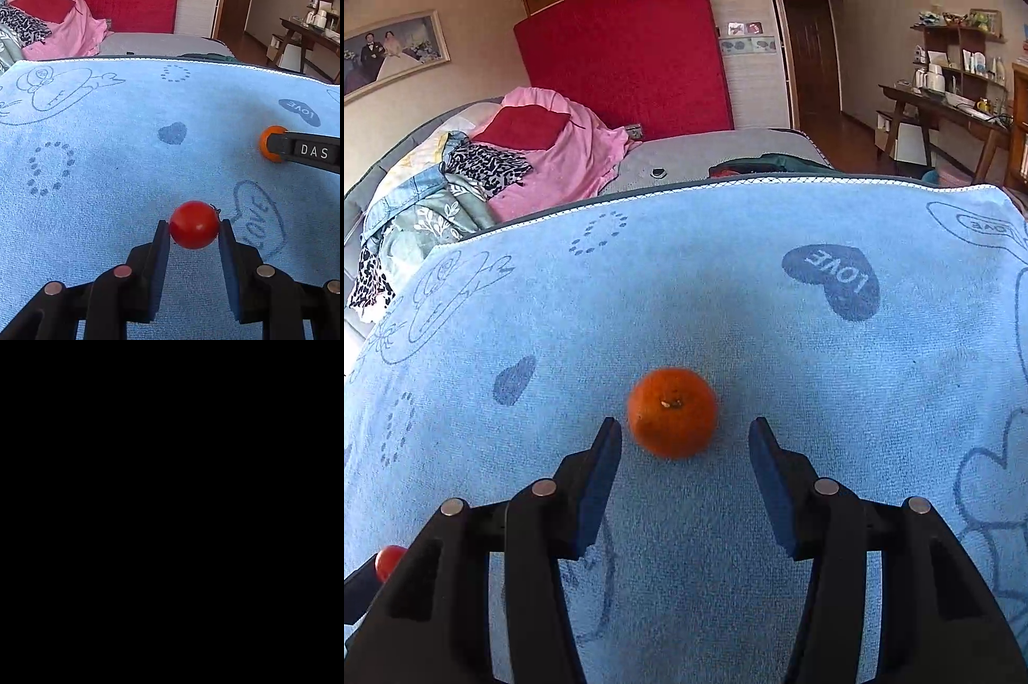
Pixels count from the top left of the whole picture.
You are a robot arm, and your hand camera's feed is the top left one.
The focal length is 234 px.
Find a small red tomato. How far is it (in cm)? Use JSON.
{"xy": [195, 225], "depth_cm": 11.6}
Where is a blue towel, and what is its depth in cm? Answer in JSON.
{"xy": [105, 160], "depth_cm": 20.7}
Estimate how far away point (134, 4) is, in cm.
227.4
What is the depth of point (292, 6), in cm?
264.7
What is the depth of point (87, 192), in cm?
17.9
